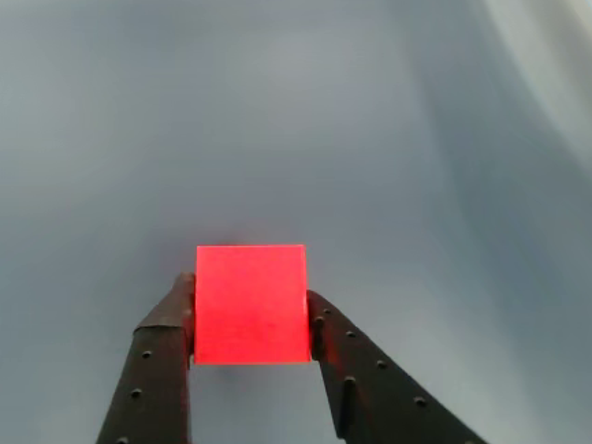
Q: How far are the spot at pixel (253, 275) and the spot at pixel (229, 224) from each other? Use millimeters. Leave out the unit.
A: 68
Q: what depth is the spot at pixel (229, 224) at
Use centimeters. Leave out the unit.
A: 20.1
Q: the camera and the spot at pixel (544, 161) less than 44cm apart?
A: Yes.
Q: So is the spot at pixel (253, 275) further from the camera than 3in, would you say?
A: Yes.
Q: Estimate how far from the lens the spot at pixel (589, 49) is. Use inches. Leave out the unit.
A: 9.6
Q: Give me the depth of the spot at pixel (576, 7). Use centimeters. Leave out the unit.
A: 24.7
